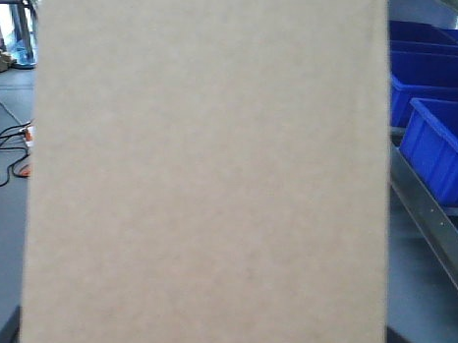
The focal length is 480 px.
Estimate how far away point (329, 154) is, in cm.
7.1
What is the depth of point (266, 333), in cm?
7.1
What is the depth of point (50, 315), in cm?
7.2
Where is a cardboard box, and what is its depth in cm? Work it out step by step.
Position in the image: (205, 221)
Opposite edges: (28, 217), (387, 223)
Size in the image = sqrt((387 - 28)**2 + (223 - 217)**2) = 359 px
Actual size ~ 5.3 cm
Distance from the camera = focal length * actual size / size in the image = 480 * 5.3 / 359 = 7.1 cm
